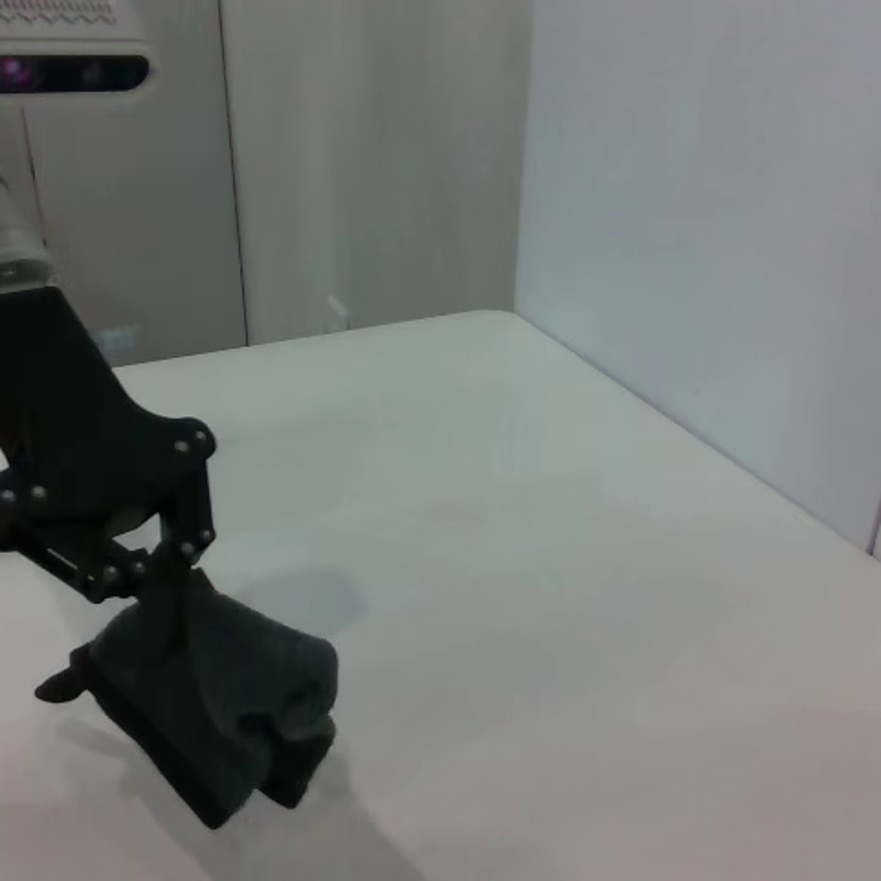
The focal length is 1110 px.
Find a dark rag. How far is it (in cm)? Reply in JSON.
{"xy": [224, 692], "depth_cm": 38.6}
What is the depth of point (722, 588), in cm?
57.5
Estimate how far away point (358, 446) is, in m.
0.700
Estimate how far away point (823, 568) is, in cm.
59.0
